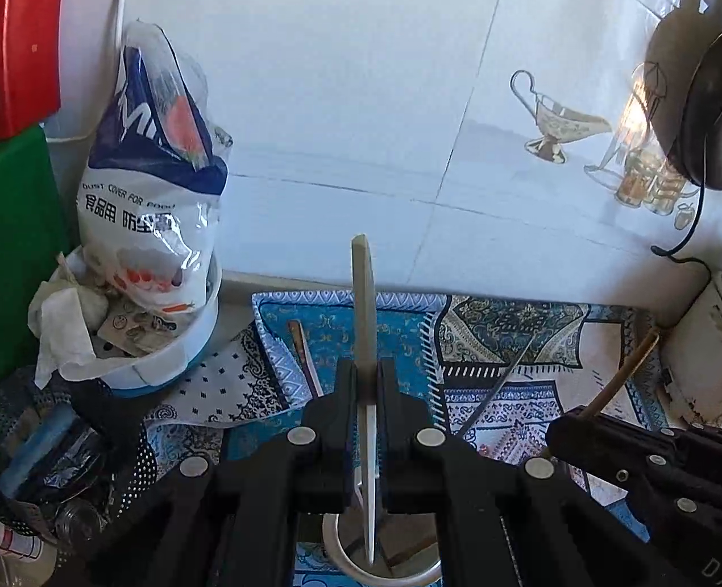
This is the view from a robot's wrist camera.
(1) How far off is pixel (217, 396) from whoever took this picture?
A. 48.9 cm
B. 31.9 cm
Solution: B.
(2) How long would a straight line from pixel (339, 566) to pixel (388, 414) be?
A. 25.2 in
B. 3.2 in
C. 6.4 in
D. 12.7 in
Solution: C.
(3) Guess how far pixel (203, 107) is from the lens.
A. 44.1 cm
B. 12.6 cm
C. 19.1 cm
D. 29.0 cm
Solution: C.
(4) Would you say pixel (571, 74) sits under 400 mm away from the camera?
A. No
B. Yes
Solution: B.
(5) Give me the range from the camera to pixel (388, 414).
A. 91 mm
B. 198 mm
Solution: A.
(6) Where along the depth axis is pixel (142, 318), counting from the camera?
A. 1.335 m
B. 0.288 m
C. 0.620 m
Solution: B.
